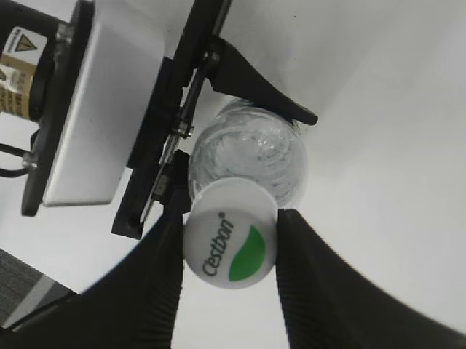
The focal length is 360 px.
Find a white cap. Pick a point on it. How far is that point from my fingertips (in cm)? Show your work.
Where the fingertips would meet: at (231, 236), depth: about 12.1 cm
White cap: at (231, 243), depth: about 11.6 cm
Forward = object depth - fingertip depth = 11.6 - 12.1 = -0.5 cm
Right of the fingertips: about 0.0 cm
Down from the fingertips: about 0.1 cm
Total distance = sqrt(forward^2 + right^2 + down^2) = sqrt((-0.5)^2 + 0.0^2 + 0.1^2) = 0.5 cm
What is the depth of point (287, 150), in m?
0.19
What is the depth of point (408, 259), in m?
0.29
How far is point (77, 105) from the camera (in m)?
0.11
